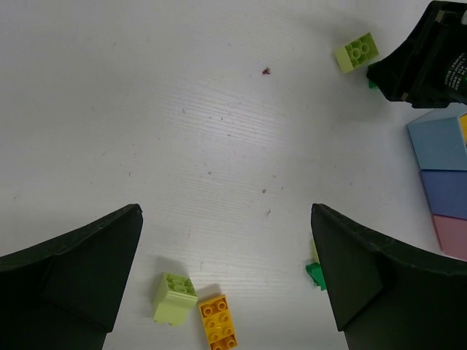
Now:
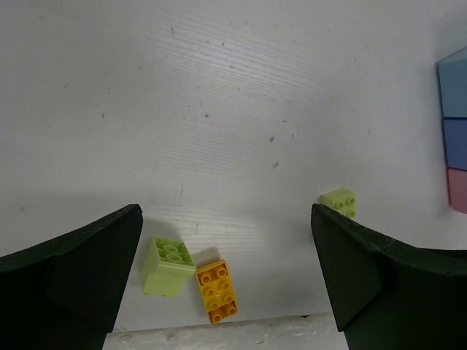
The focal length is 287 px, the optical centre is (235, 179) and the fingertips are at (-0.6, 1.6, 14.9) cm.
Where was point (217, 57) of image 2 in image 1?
[217, 128]
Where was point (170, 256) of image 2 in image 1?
[177, 287]
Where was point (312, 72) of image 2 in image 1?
[296, 137]
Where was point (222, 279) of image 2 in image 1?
[222, 312]
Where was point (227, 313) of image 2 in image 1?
[227, 346]
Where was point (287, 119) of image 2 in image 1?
[277, 174]
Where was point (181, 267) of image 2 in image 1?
[185, 297]
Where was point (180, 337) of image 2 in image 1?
out of view
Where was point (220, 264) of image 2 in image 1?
[221, 298]
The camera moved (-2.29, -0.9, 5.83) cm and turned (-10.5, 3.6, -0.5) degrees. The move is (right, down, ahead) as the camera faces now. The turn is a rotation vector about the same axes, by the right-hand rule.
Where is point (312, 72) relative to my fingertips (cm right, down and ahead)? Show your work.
Match in image 1: (296, 137)
Lens distortion: small
Without the rotation = (296, 137) rotated by (10.5, -3.6, 0.5) degrees = (280, 82)
Disparity in x = 280 − 312 = -32 px
Pixels from centre = 280 − 235 = 45 px
Depth = (focal length × move right − pixels from centre × move ahead) ÷ disparity = (287 × (-2.29) − 45 × 5.83) ÷ (-32) = (-657.23 − 262.35) ÷ (-32) = -919.58 ÷ (-32) = 28.7 cm
Right of the camera = (x − centre x) × depth ÷ focal length = (312 − 235) × 28.7 ÷ 287 = 7.7 cm
Down from the camera = (y − centre y) × depth ÷ focal length = (72 − 179) × 28.7 ÷ 287 = -10.7 cm
From the fingertips = (right, down, depth) − fingertips = (7.7, -10.7, 28.7) − (-0.6, 1.6, 14.9) = (8.3, -12.3, 13.8) cm
Between the fingers? no
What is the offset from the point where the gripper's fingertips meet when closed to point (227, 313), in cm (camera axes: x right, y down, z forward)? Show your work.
Match in image 1: (227, 346)
Lens distortion: small
Without the rotation = (227, 346) rotated by (10.5, -3.6, 0.5) degrees = (209, 282)
Disparity in y = 282 − 313 = -31 px
Pixels from centre = 282 − 179 = 103 px
Depth = (focal length × move down − pixels from centre × move ahead) ÷ disparity = (287 × (-0.9) − 103 × 5.83) ÷ (-31) = (-258.3 − 600.49) ÷ (-31) = -858.79 ÷ (-31) = 27.7 cm
Right of the camera ≈ -0.8 cm
Down from the camera ≈ 13.1 cm
From the fingertips = (right, down, depth) − fingertips = (-0.8, 13.1, 27.7) − (-0.6, 1.6, 14.9) = (-0.2, 11.5, 12.8) cm
Between the fingers? no
